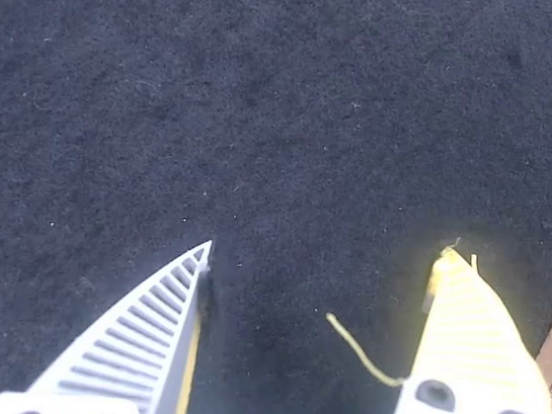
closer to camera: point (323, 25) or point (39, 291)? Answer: Point (39, 291), by the look of it.
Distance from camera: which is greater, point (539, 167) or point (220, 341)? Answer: Point (539, 167) is the more distant one.
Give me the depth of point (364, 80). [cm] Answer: The depth is 21.8 centimeters.
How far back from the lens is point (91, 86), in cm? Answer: Looks like 18.7 centimeters.
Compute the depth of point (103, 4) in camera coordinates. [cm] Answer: 20.0 centimeters from the camera.
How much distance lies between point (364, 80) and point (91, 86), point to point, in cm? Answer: That's roughly 12.5 centimeters.
